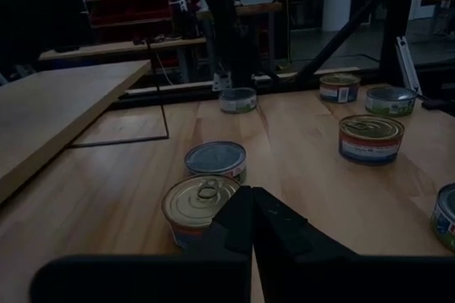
You're trying to reach the gold tin at column 201, row 201. Move left or right? Answer: left
Report the distance the gold tin at column 201, row 201 lies ahead of the fingertips along the gripper's heading. Answer: about 15.3 centimeters
The gold tin at column 201, row 201: how far above or below the gripper axis, as the wrist camera sees it? Answer: 8.9 centimeters down
